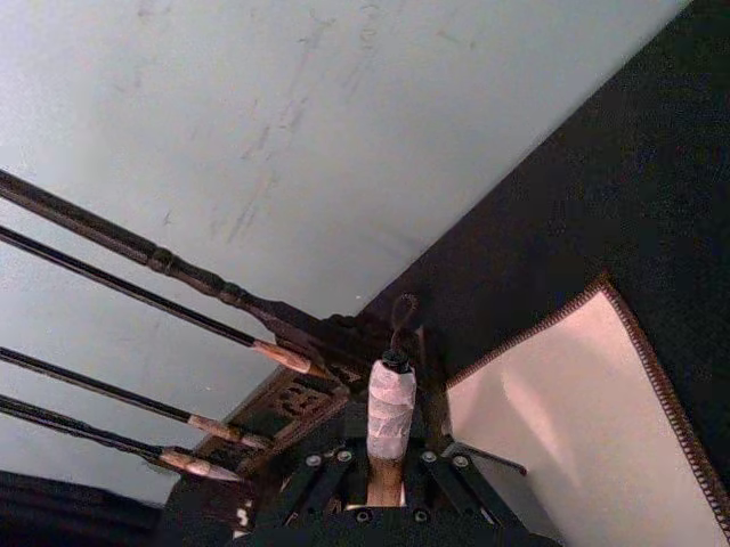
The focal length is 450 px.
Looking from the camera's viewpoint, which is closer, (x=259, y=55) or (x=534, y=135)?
(x=259, y=55)

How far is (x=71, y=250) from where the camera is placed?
18.00 inches

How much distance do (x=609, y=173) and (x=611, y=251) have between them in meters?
0.057

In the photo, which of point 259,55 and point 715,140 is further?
point 259,55

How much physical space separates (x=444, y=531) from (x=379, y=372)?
0.044 m

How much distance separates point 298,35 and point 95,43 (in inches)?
5.70

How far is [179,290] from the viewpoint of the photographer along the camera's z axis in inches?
19.43

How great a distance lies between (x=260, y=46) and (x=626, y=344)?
0.293m

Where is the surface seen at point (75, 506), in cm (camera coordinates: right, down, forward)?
(-57.4, 46.7, 89.2)

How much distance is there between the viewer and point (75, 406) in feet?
2.268

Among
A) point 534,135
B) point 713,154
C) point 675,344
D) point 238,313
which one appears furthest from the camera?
point 238,313

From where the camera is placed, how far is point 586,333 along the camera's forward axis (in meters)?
0.235

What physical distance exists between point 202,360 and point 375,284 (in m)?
0.272

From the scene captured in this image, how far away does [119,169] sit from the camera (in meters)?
0.387

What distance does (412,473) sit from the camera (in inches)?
5.40

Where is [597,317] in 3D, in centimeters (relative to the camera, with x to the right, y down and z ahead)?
(12.3, 2.3, 23.4)

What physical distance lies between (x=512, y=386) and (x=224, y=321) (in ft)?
1.195

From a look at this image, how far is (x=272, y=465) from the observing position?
0.462 m

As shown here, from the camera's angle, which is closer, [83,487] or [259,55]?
[259,55]

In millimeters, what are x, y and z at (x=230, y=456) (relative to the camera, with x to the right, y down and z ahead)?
(-118, 164, 402)

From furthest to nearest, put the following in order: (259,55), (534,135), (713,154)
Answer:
(534,135), (259,55), (713,154)

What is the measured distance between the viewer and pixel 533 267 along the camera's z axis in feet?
0.971

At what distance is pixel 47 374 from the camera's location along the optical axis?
0.984 feet
